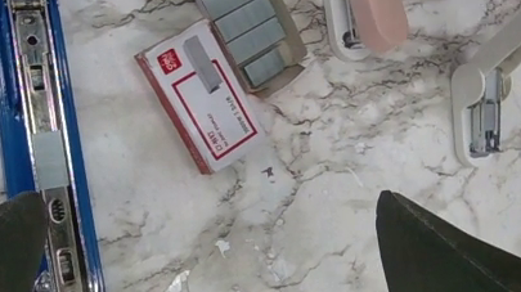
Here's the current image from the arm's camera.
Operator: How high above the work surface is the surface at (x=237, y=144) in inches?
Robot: It's 0.7 inches up.
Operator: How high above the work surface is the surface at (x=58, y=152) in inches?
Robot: Its height is 1.1 inches.
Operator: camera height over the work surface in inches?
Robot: The camera is at 10.6 inches.
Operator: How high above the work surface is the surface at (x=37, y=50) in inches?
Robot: It's 1.1 inches up.
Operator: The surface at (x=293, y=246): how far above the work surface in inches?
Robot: Its height is 0.0 inches.
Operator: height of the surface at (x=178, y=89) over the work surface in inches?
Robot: Its height is 0.6 inches.
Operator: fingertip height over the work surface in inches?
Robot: I'd estimate 5.1 inches.
